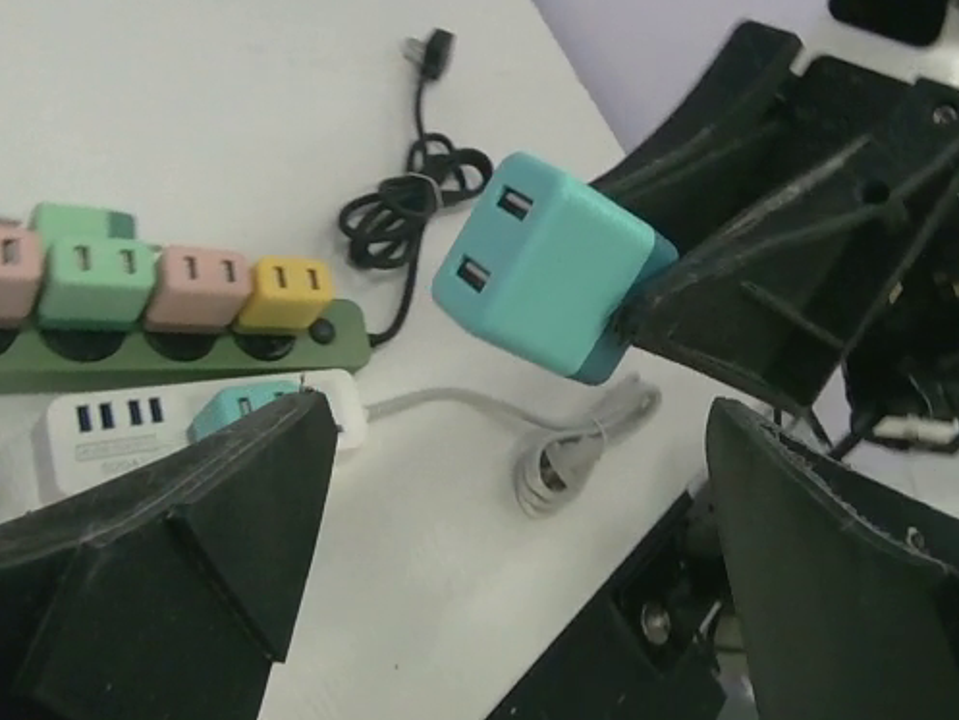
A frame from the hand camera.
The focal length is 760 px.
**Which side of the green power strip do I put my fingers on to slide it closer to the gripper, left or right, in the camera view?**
Left.

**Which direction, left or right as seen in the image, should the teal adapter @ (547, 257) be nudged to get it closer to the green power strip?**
Left.

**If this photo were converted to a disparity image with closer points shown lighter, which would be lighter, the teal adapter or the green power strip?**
The teal adapter.

